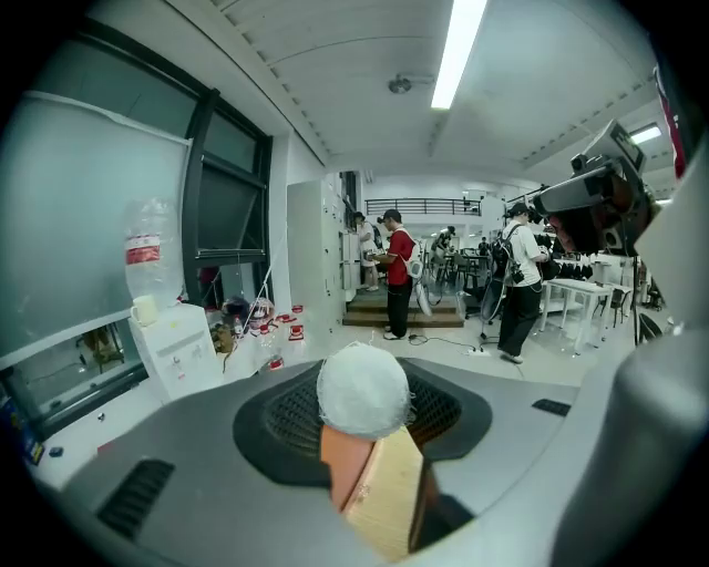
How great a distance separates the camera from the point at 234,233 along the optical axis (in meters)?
1.548

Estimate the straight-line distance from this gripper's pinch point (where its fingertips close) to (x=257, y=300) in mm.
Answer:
1648

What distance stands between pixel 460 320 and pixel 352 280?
1.686 m

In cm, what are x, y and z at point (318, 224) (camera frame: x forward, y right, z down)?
(163.7, -37.8, -58.6)

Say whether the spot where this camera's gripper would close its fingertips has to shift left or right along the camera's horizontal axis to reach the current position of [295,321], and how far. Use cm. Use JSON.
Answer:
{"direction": "left", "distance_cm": 53.3}

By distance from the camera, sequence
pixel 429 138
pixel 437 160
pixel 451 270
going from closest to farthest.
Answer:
pixel 429 138 → pixel 437 160 → pixel 451 270

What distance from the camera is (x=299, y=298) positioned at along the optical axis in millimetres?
1802

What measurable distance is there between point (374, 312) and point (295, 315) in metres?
1.304

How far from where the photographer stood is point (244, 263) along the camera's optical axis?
1.468 metres

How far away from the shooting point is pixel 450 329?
2.069 meters

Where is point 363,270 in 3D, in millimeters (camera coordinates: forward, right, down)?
(3467, 170, -227)

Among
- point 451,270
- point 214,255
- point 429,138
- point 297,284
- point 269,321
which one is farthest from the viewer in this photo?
point 451,270

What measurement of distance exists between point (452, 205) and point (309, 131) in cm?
560.8

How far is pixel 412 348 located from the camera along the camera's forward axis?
1743mm

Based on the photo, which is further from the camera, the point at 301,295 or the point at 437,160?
the point at 437,160

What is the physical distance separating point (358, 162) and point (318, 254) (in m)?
2.050

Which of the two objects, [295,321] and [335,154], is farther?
[335,154]

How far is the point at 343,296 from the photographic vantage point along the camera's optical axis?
250.0 centimetres

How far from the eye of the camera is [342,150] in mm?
2445

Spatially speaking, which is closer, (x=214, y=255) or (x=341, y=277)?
(x=214, y=255)

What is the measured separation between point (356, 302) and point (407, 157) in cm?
262.5

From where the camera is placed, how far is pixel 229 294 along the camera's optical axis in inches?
67.34

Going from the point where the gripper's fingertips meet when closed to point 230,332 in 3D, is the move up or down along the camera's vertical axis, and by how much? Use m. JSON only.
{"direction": "down", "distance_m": 0.364}

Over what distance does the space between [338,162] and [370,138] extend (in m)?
0.723

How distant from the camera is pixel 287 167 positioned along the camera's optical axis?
1.595 meters

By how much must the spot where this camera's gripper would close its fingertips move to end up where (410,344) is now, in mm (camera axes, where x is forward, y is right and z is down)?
(1706, 622, 678)

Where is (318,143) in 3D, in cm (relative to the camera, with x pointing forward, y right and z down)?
(212.6, -57.3, -213.6)
